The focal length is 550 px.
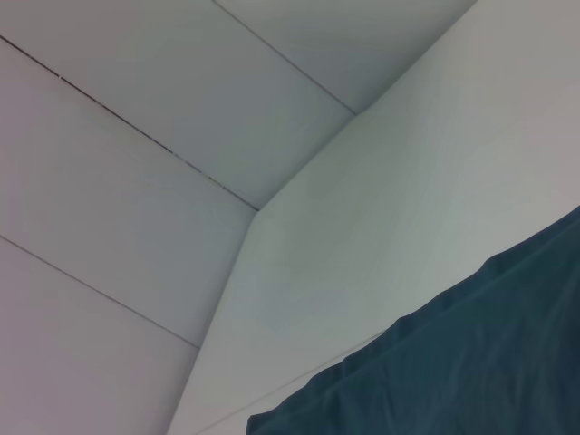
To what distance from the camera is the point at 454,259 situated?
0.52 metres

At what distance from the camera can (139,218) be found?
1169mm

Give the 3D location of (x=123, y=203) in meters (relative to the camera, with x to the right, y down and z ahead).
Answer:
(-0.362, -0.034, 1.164)

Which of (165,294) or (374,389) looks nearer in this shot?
(374,389)

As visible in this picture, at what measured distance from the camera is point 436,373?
44.5 centimetres

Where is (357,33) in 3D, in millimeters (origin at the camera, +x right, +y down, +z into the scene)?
(109, -326, 968)

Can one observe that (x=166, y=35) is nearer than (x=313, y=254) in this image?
No

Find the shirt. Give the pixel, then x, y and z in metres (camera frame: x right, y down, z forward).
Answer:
(471, 363), at (0.133, 0.109, 0.416)

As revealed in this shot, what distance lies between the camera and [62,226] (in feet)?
3.50

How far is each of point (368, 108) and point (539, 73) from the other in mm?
505

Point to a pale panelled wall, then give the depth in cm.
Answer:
(137,181), 120.6 cm

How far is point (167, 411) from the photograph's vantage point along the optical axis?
1.02 m

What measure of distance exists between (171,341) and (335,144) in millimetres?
511

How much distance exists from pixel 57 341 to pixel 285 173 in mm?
579

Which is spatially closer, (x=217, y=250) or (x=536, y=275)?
(x=536, y=275)

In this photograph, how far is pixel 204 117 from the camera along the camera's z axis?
1.18 meters

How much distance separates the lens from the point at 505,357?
389mm

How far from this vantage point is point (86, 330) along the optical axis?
39.70 inches

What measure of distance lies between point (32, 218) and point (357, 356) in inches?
29.43
